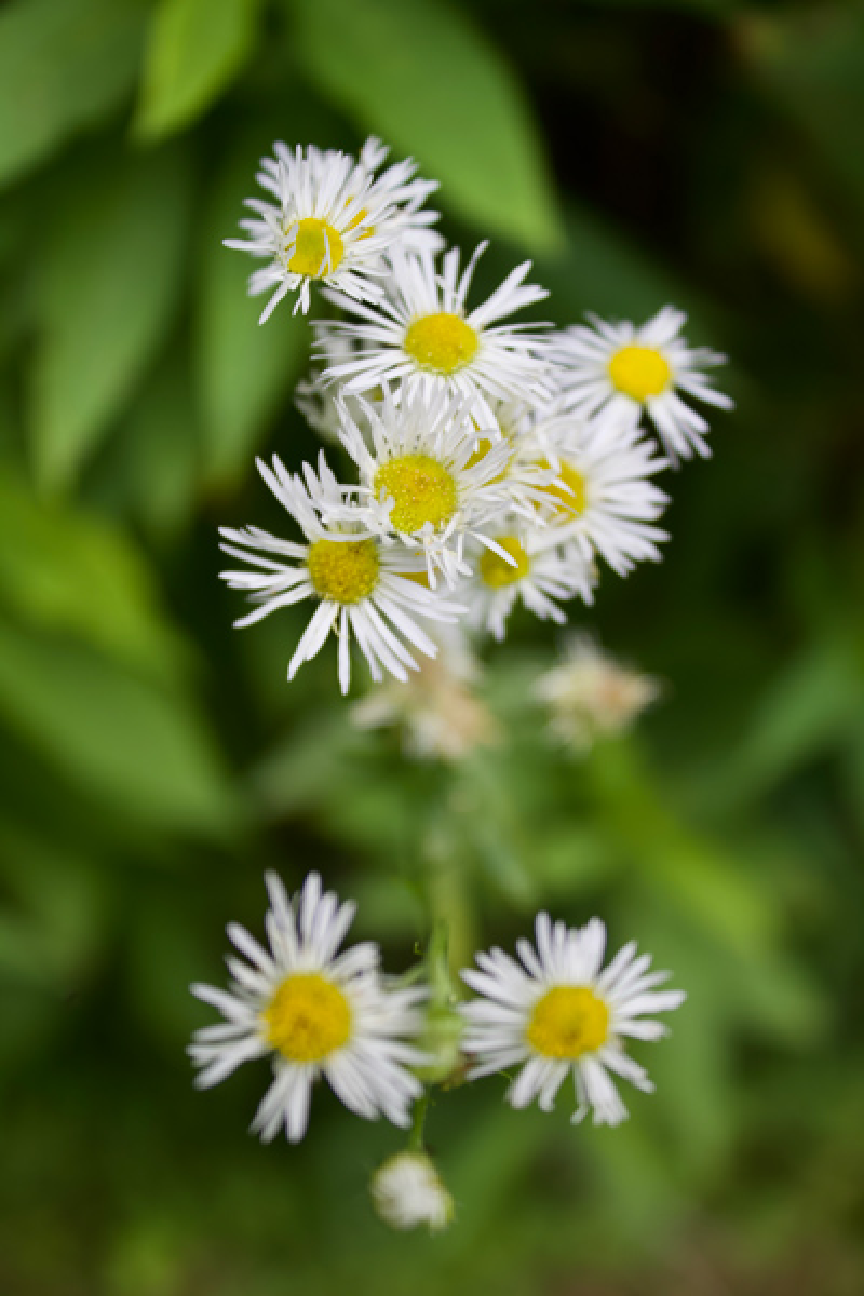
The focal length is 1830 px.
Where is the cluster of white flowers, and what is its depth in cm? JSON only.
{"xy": [441, 579], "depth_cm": 11.7}
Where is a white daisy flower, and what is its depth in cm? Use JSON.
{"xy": [312, 1016], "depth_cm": 11.8}
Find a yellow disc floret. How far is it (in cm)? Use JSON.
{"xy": [307, 1018], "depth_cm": 11.8}
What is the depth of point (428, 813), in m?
0.16
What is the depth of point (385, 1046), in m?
0.12
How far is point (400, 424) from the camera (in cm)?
11.1
